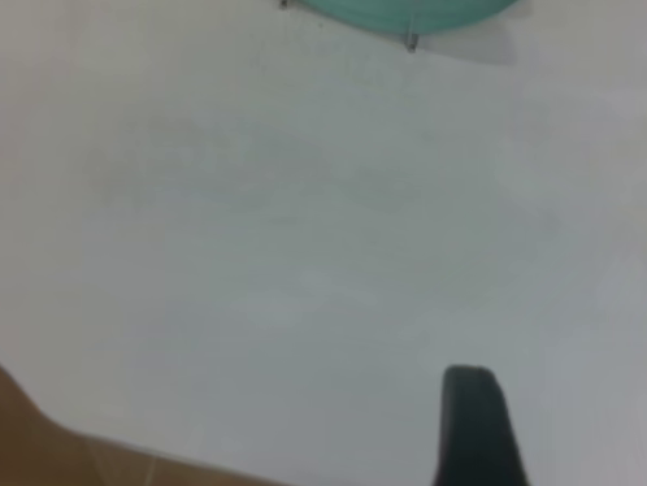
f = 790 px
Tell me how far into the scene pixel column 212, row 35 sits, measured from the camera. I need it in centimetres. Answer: 48.4
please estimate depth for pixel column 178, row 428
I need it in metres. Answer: 0.397
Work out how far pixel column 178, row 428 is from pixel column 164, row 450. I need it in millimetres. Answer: 12
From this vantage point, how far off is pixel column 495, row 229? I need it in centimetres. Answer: 45.5
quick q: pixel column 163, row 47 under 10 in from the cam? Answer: no
